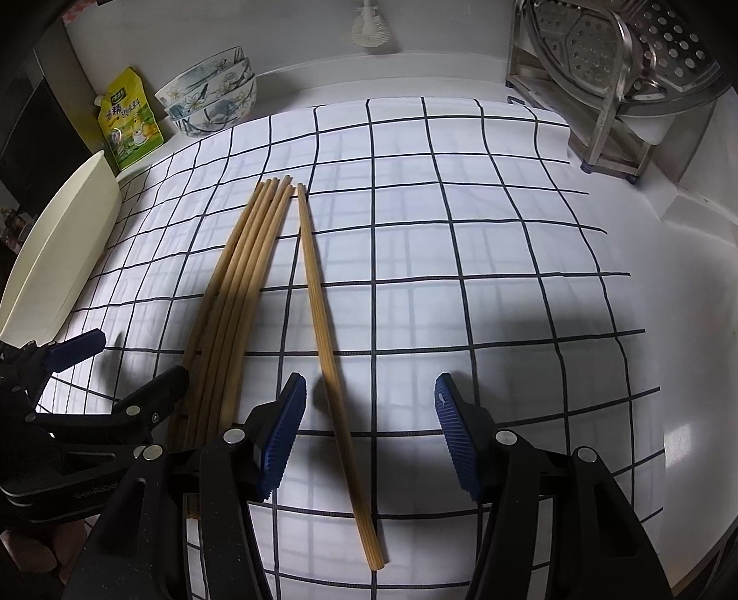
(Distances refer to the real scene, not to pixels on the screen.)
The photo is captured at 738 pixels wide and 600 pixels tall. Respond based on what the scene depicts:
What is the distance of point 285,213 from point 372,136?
101 millimetres

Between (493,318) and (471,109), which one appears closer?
(493,318)

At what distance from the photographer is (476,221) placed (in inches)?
6.42

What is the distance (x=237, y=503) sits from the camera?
48mm

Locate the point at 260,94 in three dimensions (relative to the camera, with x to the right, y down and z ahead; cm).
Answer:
(-15.5, -29.9, 31.5)

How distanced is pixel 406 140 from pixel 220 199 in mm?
161

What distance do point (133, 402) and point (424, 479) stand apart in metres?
0.132

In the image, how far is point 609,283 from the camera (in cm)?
13.2

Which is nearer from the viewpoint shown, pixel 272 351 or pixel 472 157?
pixel 272 351

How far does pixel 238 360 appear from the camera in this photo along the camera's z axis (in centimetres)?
13.7

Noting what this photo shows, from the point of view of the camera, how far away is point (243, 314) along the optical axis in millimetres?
149

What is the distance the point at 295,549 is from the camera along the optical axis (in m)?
0.091

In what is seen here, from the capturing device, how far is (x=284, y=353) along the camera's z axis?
0.139m

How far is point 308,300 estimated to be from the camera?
5.99 inches

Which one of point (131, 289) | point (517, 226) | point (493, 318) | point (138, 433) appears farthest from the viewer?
point (131, 289)

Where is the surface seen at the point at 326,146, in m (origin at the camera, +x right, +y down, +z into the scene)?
(-0.036, -0.131, 0.218)

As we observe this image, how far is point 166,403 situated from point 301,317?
85 mm
